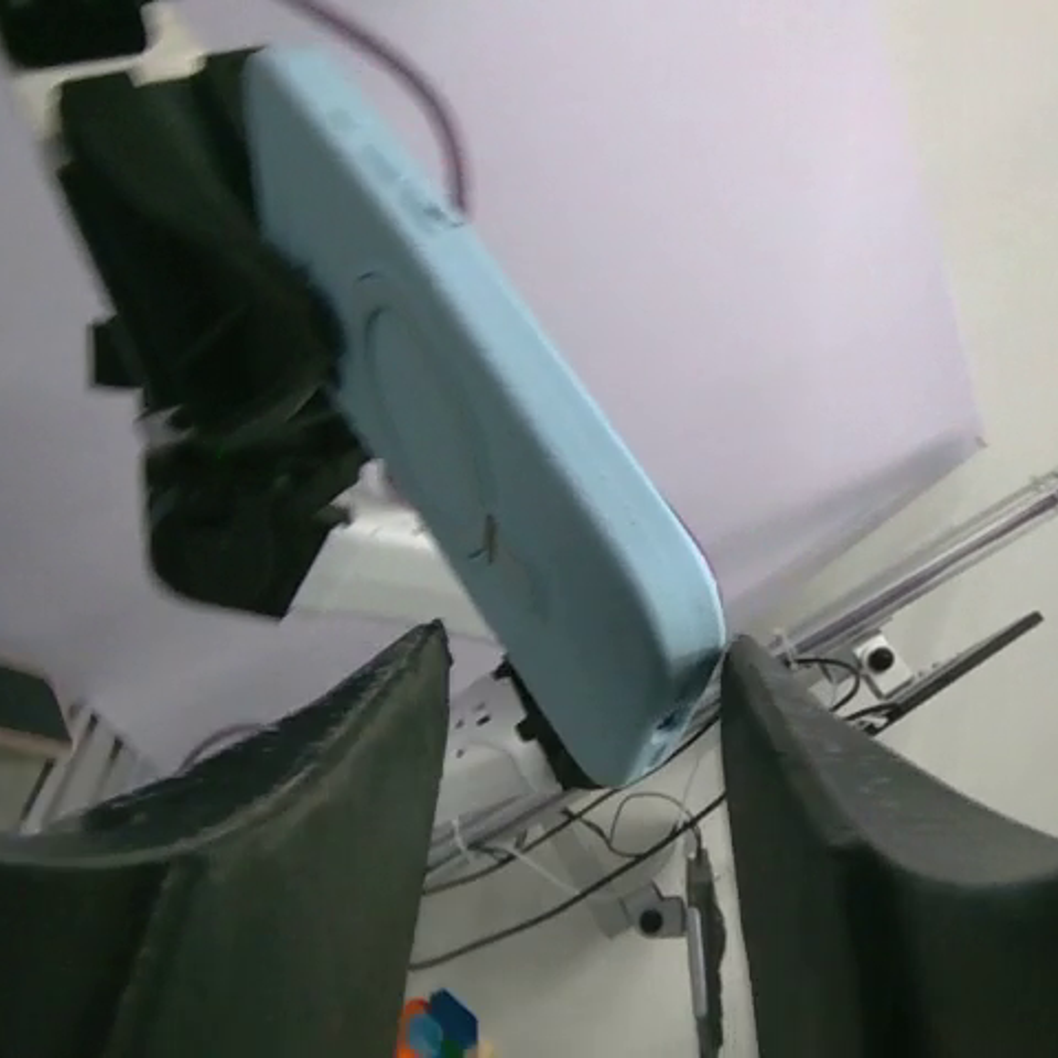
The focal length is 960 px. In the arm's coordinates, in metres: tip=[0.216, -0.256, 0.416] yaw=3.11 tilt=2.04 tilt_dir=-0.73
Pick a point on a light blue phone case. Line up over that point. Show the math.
Light blue phone case: at (569, 549)
Going straight down, the gripper lands at: (584, 646)
Gap right in the picture ≈ -0.014 m
Gap up in the picture ≈ -0.010 m (measured parallel to the ground, though from here the point appears above the landing spot)
Picture right, in the arm's axes = (cos(yaw), sin(yaw)) = (cos(3.11), sin(3.11)) = (-1.000, 0.032)
Picture up, in the arm's axes = (-sin(yaw), cos(yaw)) = (-0.032, -1.000)
Move = gap right * picture right + gap up * picture up = -0.014 * (-1.000, 0.032) + (-0.010) * (-0.032, -1.000) = (0.014, 0.010) m
New position = tip + move = (0.216, -0.256) + (0.014, 0.010) = (0.230, -0.246) m
Length of the move = sqrt(0.014^2 + 0.010^2) = 0.017 m
Lined up before the move (within 0.02 m)? 0.017 < 0.02, so yes
